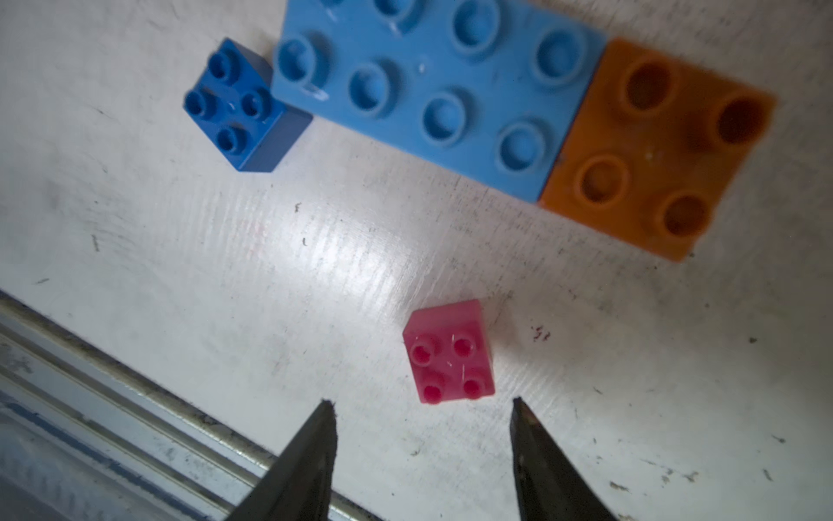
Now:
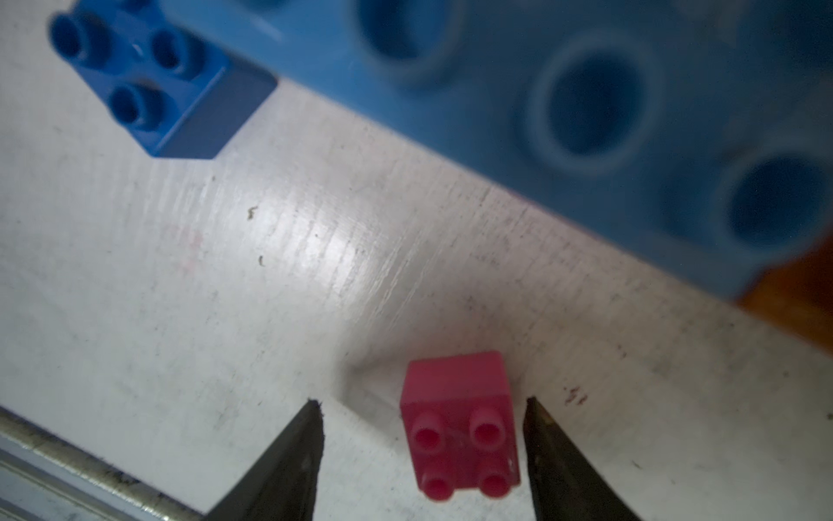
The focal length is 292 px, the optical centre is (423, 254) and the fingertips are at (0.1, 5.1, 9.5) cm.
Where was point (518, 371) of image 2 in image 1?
[494, 315]
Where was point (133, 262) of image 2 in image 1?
[218, 248]
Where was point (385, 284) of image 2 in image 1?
[391, 252]
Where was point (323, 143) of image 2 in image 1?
[344, 155]
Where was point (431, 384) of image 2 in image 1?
[426, 320]
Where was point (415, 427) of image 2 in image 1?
[413, 346]
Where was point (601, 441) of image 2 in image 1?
[567, 372]
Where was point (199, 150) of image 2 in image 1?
[264, 166]
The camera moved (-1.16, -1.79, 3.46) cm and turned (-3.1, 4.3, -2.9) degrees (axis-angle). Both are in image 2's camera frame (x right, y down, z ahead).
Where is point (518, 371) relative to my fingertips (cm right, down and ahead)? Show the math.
Match in image 1: (494, 315)
Lens distortion: small
Without the rotation = (494, 315) rotated by (3.1, -4.3, 2.9) degrees = (468, 301)
Disparity in y = 301 - 371 = -70 px
Pixels from centre = 301 - 254 = 47 px
Depth = (focal length * move down - pixels from centre * move ahead) / disparity = (292 * (-1.79) - 47 * 3.46) / (-70) = (-522.68 - 162.62) / (-70) = -685.3 / (-70) = 9.8 cm
Right of the camera ≈ 3.2 cm
Down from the camera ≈ 3.7 cm
From the fingertips = (right, down, depth) - fingertips = (3.2, 3.7, 9.8) - (0.1, 5.1, 9.5) = (3.1, -1.4, 0.3) cm
Between the fingers? maybe
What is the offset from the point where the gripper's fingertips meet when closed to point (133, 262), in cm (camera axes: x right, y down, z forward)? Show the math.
Match in image 1: (218, 248)
Lens distortion: small
Without the rotation = (218, 248) rotated by (3.1, -4.3, 2.9) degrees = (184, 220)
Disparity in x = 184 - 133 = 51 px
Pixels from centre = 184 - 423 = -239 px
Depth = (focal length * move right - pixels from centre * move ahead) / disparity = (292 * (-1.16) - (-239) * 3.46) / 51 = (-338.72 - (-826.94)) / 51 = 488.22 / 51 = 9.6 cm
Right of the camera = (x - centre x) * depth / focal length = (133 - 423) * 9.6 / 292 = -9.5 cm
Down from the camera = (y - centre y) * depth / focal length = (262 - 254) * 9.6 / 292 = 0.3 cm
From the fingertips = (right, down, depth) - fingertips = (-9.5, 0.3, 9.6) - (0.1, 5.1, 9.5) = (-9.6, -4.8, 0.1) cm
Between the fingers? no
